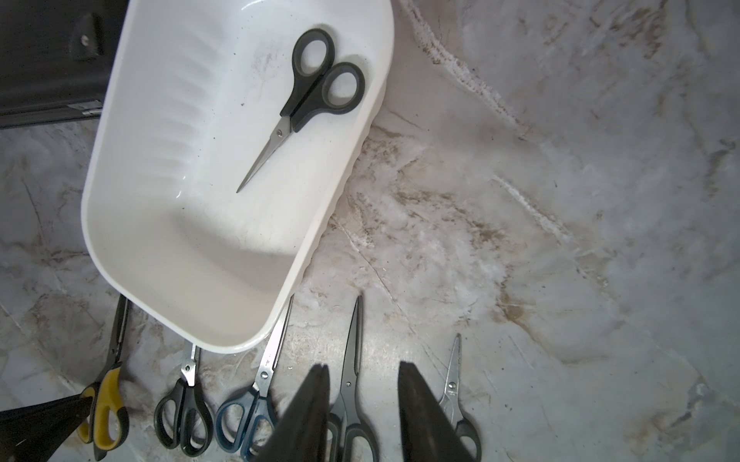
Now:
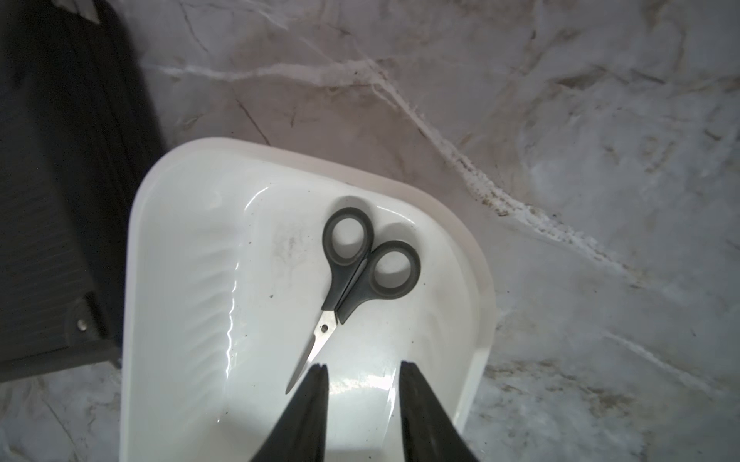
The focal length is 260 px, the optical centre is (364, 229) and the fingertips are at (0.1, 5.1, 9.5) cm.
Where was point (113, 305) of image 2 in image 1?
[112, 34]
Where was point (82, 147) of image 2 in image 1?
out of view
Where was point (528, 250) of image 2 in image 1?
[450, 96]
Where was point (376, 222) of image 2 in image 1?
[339, 48]
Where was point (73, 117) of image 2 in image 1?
out of view
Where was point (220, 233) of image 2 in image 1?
[212, 31]
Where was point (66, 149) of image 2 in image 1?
out of view
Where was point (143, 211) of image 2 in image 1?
out of view
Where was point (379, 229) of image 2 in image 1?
[340, 56]
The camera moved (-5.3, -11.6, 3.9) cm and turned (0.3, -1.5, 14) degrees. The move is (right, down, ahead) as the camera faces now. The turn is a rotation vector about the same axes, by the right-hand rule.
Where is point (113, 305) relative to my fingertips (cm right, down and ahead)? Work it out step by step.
Match in image 1: (112, 34)
Lens distortion: small, but non-square pixels can throw off triangulation
Depth by eye ≈ 13.7 cm
Right of the camera ≈ -13.3 cm
Down from the camera ≈ 3.8 cm
Offset = (right, down, depth) − fingertips = (-13.3, 3.8, 13.7) − (0.1, 5.1, 9.5) = (-13.4, -1.3, 4.2) cm
Would the fingertips close on that exact spot? no
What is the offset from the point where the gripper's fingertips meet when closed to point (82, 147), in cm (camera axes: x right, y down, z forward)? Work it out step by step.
Match in image 1: out of view, so can't triangulate
Depth by eye ≈ 13.5 cm
Right of the camera ≈ -14.7 cm
Down from the camera ≈ -4.0 cm
Offset = (right, down, depth) − fingertips = (-14.7, -4.0, 13.5) − (0.1, 5.1, 9.5) = (-14.8, -9.1, 4.0) cm
Would the fingertips close on that exact spot? no
